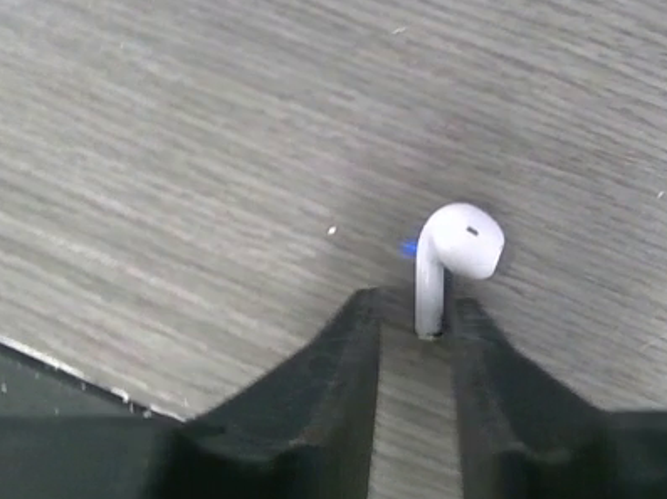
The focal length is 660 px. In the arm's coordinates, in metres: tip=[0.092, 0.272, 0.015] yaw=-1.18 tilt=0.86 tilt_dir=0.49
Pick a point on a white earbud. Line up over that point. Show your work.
White earbud: at (457, 244)
Going straight down, the gripper lands at: (413, 317)
Gap right in the picture ≈ 0.010 m
Gap up in the picture ≈ 0.017 m
Picture right, in the arm's axes = (cos(yaw), sin(yaw)) = (cos(-1.18), sin(-1.18)) = (0.381, -0.925)
Picture up, in the arm's axes = (-sin(yaw), cos(yaw)) = (0.925, 0.381)
Move = gap right × picture right + gap up × picture up = 0.010 × (0.381, -0.925) + 0.017 × (0.925, 0.381) = (0.020, -0.003) m
New position = tip + move = (0.092, 0.272) + (0.020, -0.003) = (0.112, 0.269) m
Distance to move = √(0.020² + (-0.003)²) = 0.02022 m
Lined up before moving (within 0.02 m)? 0.02022 ≥ 0.02, so no
